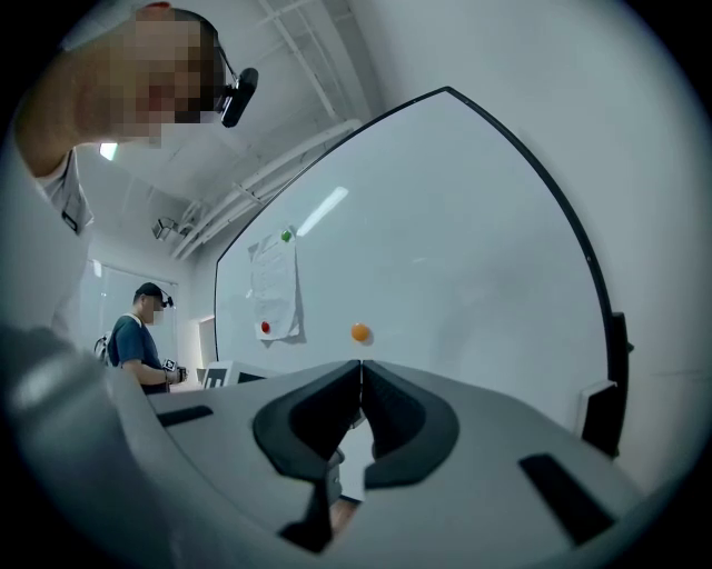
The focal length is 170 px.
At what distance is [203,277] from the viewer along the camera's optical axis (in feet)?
7.273

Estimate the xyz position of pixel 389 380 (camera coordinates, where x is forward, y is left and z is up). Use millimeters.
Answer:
(76, -15, -49)

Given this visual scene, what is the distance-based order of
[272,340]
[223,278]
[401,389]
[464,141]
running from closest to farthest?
[401,389] < [464,141] < [272,340] < [223,278]

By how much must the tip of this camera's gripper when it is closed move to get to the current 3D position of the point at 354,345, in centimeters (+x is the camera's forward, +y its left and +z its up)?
(16.3, 0.1, -5.3)

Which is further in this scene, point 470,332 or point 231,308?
point 231,308

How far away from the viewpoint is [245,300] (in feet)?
1.628

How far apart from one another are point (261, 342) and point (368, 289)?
35.5 cm

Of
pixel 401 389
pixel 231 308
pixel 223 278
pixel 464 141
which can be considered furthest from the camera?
pixel 223 278

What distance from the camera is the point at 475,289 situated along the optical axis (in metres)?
0.192

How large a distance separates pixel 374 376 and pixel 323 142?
177.3 centimetres

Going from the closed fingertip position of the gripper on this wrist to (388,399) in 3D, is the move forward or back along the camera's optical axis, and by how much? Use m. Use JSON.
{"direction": "back", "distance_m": 0.033}

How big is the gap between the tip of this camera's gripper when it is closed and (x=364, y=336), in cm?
15.2

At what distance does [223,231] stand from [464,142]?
306.9 cm

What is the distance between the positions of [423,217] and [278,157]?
1743mm

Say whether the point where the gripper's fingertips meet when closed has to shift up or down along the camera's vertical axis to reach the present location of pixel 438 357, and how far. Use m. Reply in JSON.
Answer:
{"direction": "down", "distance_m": 0.048}

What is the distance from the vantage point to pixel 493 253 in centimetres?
18.5

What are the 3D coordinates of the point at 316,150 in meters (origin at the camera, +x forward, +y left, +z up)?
(1.421, 0.430, 1.327)

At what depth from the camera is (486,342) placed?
175mm

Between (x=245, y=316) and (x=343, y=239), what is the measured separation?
1.401ft

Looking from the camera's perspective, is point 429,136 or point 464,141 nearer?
point 464,141

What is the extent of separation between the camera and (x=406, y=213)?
0.840 feet

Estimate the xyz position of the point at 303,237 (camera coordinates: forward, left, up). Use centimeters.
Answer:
(37.9, 13.2, 10.5)

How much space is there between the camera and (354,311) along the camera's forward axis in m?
0.279

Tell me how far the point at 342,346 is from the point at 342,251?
172 millimetres

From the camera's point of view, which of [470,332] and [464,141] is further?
[464,141]

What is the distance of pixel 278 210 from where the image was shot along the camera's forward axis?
468 mm

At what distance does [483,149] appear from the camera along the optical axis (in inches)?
7.78
